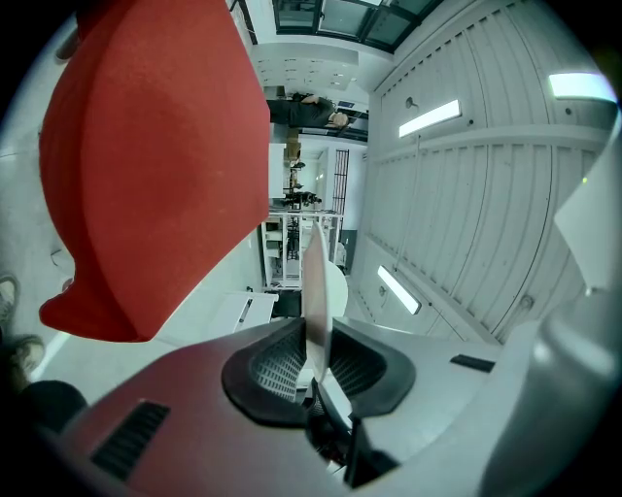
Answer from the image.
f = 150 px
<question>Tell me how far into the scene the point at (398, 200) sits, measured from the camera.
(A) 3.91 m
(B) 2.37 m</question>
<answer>(B) 2.37 m</answer>
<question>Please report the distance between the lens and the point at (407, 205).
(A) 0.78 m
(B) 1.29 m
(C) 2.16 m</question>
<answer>(C) 2.16 m</answer>
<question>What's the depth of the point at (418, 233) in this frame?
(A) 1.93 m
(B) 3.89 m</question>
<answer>(A) 1.93 m</answer>
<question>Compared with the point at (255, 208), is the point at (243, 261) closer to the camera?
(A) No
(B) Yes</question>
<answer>(A) No</answer>
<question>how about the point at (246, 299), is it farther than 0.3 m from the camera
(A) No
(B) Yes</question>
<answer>(B) Yes</answer>
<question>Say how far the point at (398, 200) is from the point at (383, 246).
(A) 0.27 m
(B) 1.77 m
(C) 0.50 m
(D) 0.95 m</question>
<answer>(D) 0.95 m</answer>
